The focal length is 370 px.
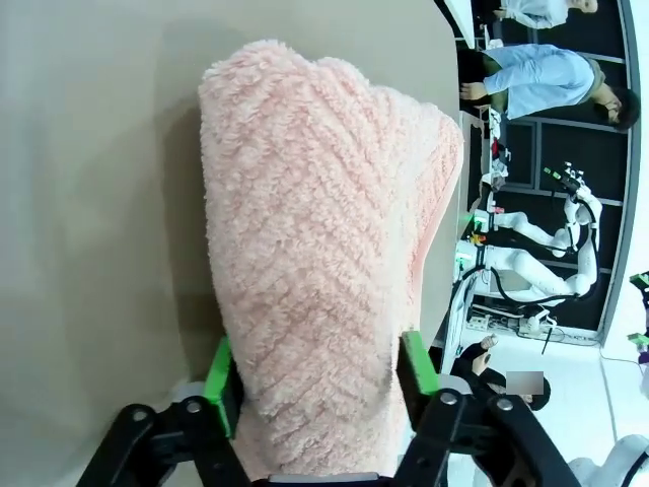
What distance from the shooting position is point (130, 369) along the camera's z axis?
0.381 ft

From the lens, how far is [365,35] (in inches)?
9.99

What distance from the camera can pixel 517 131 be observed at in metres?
3.78

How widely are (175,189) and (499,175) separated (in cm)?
405.1

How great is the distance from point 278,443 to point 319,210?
3.41 inches

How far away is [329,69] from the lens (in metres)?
0.11

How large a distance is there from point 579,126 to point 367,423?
4576 millimetres

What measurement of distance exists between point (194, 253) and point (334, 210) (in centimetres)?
6.3

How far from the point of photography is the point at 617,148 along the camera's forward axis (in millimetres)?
3143

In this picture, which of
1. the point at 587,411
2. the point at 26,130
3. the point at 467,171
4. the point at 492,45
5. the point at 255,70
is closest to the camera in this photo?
the point at 26,130

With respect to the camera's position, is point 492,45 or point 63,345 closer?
point 63,345

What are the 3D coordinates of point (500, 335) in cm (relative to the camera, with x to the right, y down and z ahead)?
(230.5, 111.8, 432.3)

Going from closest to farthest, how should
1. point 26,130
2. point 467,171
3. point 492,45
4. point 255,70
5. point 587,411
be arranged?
point 26,130, point 255,70, point 467,171, point 587,411, point 492,45

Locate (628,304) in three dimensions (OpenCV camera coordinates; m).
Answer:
(3.687, 0.672, 3.318)

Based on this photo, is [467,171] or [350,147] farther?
[467,171]

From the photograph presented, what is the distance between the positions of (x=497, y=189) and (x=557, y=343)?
2169 millimetres

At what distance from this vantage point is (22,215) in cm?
7.8

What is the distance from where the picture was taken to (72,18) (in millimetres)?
77

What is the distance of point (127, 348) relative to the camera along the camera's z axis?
0.12m

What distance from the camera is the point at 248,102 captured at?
0.344 ft

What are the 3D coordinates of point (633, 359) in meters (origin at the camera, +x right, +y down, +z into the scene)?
(3.948, 1.405, 3.324)

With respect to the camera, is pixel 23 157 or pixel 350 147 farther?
pixel 350 147

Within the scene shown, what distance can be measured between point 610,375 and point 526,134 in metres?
3.04
